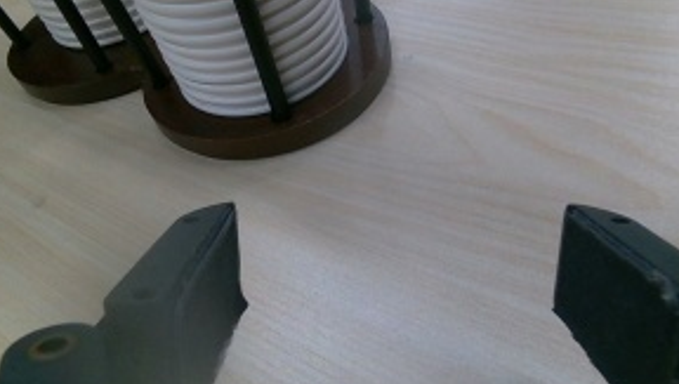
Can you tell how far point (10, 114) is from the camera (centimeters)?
Depth: 24.9 centimeters.
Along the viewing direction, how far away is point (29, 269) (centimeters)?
Somewhere near 18.3 centimeters.
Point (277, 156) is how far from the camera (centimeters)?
Approximately 19.5 centimeters.
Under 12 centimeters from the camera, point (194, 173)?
no
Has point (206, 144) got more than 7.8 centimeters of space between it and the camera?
yes
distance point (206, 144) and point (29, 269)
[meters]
It's about 0.076 meters.
